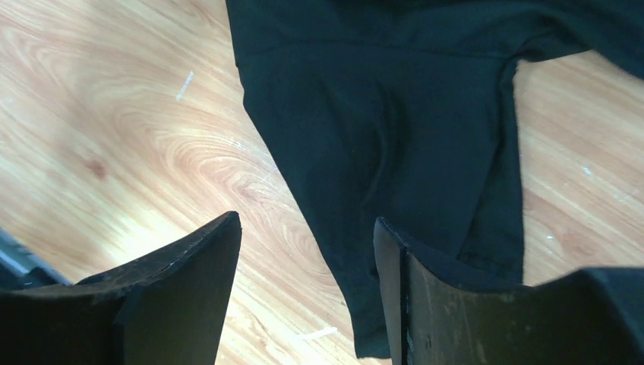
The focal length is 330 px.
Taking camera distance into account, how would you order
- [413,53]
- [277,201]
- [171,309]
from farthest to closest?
[277,201], [413,53], [171,309]

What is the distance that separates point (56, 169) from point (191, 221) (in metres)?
0.130

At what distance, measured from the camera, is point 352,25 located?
7.08 inches

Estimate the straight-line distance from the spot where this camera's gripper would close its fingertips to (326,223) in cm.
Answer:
6.0

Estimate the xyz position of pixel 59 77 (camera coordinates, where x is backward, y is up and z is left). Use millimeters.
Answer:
(-244, 78, 196)

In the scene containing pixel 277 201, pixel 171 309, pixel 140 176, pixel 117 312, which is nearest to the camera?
pixel 117 312

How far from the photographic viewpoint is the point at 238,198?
228 mm

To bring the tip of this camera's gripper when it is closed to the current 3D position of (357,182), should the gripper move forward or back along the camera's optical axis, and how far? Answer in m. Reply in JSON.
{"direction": "forward", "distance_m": 0.050}

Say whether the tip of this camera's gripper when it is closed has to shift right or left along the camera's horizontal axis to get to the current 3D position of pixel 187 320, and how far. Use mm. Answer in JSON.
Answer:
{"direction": "left", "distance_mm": 32}

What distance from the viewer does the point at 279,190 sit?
0.718 ft

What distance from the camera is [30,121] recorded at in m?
0.261

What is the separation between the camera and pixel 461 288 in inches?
2.49

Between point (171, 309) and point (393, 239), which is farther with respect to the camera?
point (393, 239)

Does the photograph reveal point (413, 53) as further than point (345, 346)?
No

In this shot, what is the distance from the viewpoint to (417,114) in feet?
0.595

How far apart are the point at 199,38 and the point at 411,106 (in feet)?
0.464

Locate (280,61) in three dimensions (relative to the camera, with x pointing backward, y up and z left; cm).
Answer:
(-19.2, 7.0, 2.2)

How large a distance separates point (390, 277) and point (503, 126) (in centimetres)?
11.1

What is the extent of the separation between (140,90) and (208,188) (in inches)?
3.34

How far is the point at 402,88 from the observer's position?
0.182m

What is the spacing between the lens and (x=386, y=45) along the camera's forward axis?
17.8cm

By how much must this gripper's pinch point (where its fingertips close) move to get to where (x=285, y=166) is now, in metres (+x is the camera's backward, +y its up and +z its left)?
(-0.058, 0.027, 0.015)

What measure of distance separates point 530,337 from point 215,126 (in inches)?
8.29

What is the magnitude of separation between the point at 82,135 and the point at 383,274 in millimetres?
254

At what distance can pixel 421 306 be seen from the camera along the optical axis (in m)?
0.077

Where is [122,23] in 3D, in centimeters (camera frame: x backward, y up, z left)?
(-22.1, 10.8, 13.4)

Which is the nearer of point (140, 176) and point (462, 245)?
point (462, 245)
